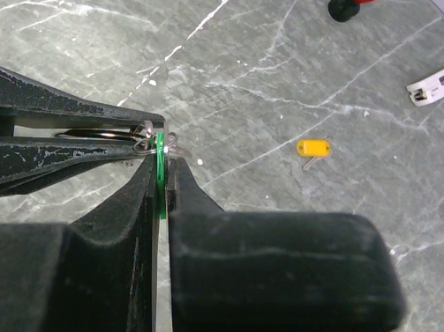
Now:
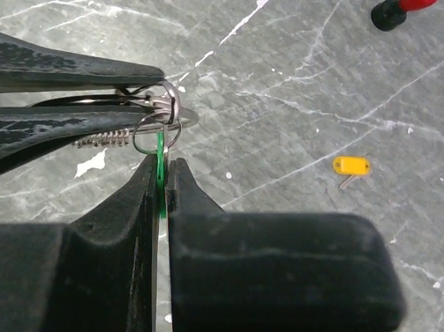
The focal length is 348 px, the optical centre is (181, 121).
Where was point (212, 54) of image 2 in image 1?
[180, 48]
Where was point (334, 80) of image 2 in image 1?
[296, 69]
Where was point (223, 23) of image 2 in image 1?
[190, 18]
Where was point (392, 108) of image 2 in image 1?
[349, 94]
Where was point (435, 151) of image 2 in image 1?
[389, 132]
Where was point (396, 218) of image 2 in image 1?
[355, 194]
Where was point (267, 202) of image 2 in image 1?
[237, 184]
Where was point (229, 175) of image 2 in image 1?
[200, 162]
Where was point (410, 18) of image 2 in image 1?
[363, 10]
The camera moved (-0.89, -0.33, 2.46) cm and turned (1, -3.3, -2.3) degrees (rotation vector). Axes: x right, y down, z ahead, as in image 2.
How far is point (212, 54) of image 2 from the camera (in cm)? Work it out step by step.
Match in image 1: (180, 48)
Lens distortion: small
Corrected for the turn = (180, 48) rotated by (-1, 3.3, 2.3) degrees = (203, 55)
Disparity in x = 203 - 212 = -9 px, too small to triangulate
Depth ≈ 41.9 cm
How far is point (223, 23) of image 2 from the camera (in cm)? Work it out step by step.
Match in image 1: (190, 18)
Lens distortion: small
Corrected for the turn = (190, 18) rotated by (-1, 3.3, 2.3) degrees = (214, 25)
Disparity in x = 214 - 223 = -9 px, too small to triangulate
Depth ≈ 43.1 cm
